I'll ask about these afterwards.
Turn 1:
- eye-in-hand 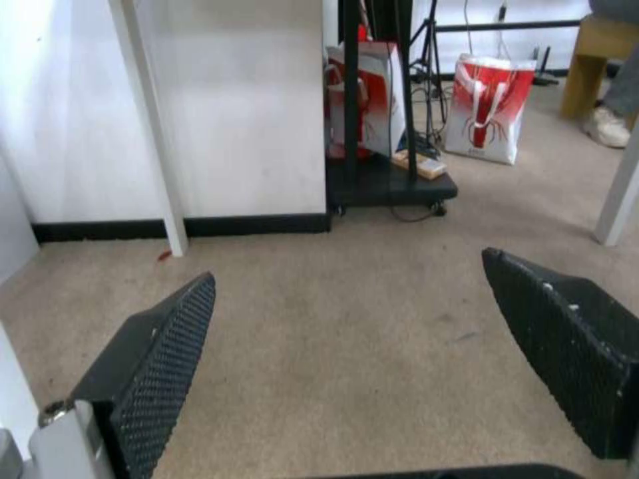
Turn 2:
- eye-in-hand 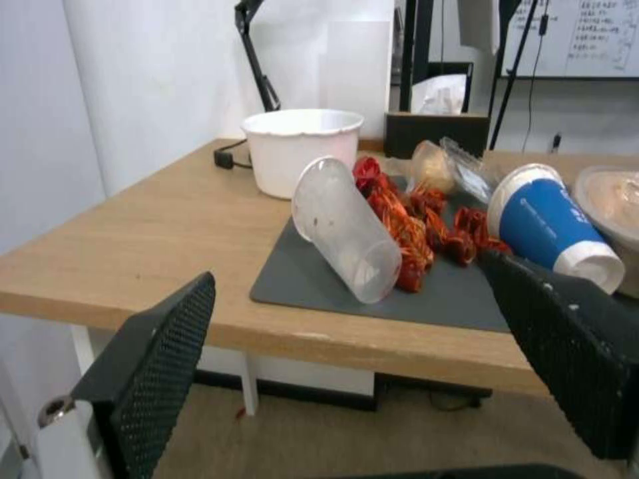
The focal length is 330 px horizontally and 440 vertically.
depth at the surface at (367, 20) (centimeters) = 72.4
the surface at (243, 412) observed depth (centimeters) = 114.6
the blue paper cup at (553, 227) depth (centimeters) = 30.6
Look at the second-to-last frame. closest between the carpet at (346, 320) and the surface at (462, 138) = carpet at (346, 320)
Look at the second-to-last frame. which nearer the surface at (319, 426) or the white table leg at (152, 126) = surface at (319, 426)
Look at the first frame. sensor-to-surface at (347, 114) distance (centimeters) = 97.0
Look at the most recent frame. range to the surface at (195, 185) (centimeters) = 61.3
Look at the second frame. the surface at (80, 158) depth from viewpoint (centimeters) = 90.6
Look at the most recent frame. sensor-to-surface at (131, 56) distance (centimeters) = 88.6
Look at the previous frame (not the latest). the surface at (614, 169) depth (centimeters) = 130.1
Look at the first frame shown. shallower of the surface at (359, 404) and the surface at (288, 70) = surface at (359, 404)
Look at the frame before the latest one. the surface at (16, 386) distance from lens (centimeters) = 43.1
